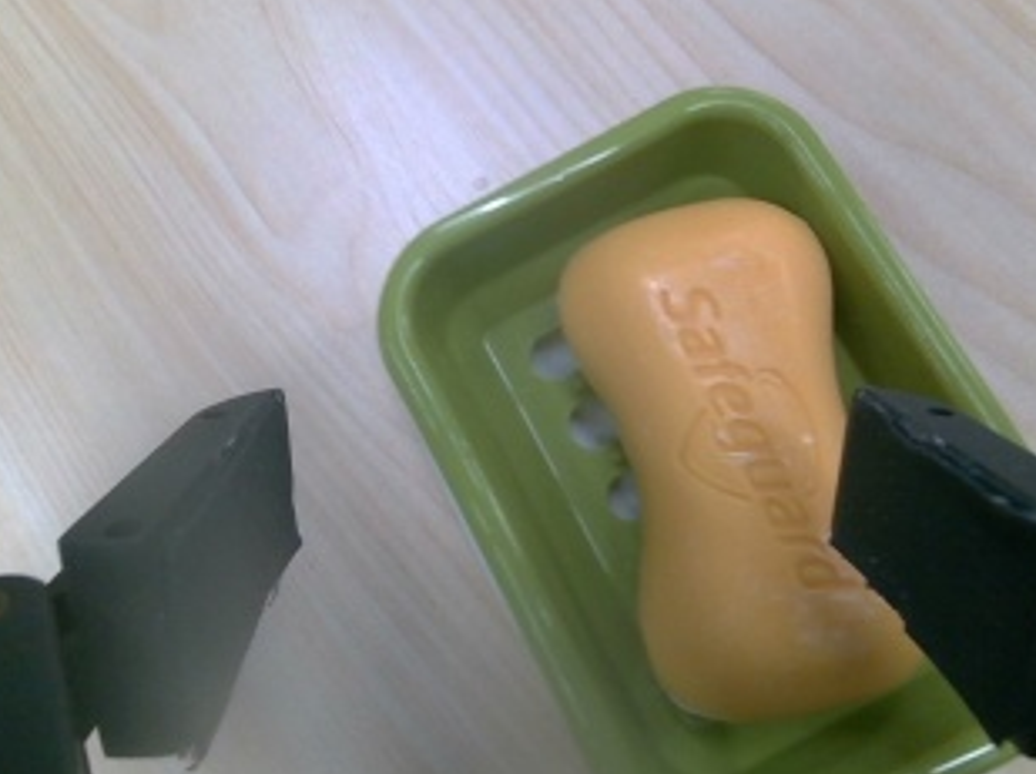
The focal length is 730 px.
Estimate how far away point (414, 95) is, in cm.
18.5
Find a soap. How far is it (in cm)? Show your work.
Position in the image: (735, 437)
Edges: (673, 208), (796, 716)
Size in the image = √((796 - 673)² + (716 - 208)²) = 523 px
True size ≈ 9.1 cm
Distance from the camera = focal length · true size / size in the image = 730 · 9.1 / 523 = 12.7 cm
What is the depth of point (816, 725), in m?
0.137
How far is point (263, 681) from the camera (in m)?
0.164
